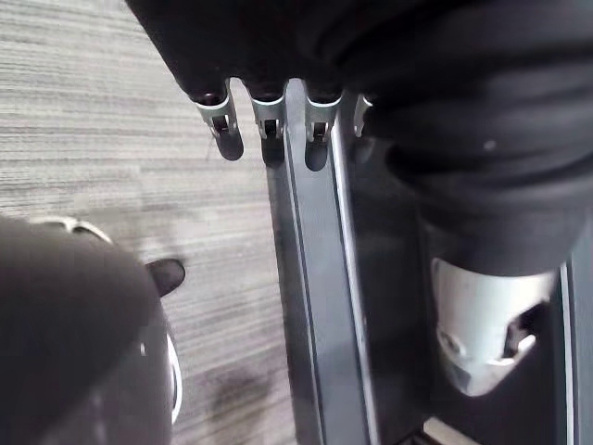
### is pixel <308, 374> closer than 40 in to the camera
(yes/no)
Yes.

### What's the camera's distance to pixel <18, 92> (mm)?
Pixel <18, 92> sits about 448 mm away.

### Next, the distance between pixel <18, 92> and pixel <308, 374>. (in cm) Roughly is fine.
Around 69 cm.

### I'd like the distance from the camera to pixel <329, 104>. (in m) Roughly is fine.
It's 0.12 m away.

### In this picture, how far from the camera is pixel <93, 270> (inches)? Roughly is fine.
It's roughly 4 in from the lens.

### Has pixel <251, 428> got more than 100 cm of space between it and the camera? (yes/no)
No.

